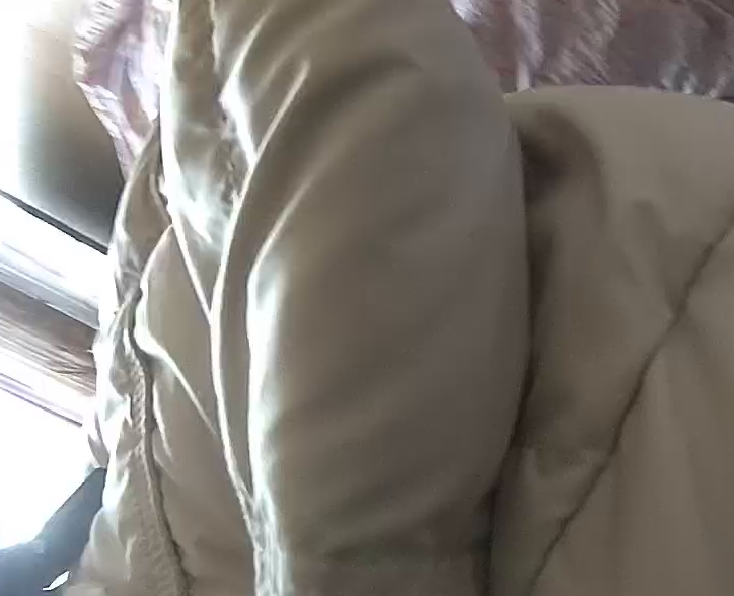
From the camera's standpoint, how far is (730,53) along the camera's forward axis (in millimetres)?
173

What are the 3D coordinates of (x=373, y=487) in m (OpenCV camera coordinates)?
(0.001, 0.021, 0.066)

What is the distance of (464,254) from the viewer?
0.237ft

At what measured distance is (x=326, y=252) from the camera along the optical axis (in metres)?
0.070

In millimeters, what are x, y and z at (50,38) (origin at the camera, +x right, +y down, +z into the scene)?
(-433, -367, 718)

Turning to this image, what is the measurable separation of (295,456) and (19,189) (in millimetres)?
1166

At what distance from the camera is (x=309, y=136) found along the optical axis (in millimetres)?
76

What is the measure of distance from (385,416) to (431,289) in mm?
15

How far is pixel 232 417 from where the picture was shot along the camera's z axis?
0.086m

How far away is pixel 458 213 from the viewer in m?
0.073

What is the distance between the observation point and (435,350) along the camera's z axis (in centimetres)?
6.9

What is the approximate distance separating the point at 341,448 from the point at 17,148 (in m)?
1.185

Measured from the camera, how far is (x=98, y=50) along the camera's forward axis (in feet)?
1.636

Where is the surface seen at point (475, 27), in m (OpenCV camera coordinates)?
(0.036, -0.100, 0.210)

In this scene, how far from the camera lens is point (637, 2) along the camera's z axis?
17.6cm

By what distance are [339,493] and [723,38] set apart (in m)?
0.194

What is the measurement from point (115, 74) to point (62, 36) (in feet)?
0.980
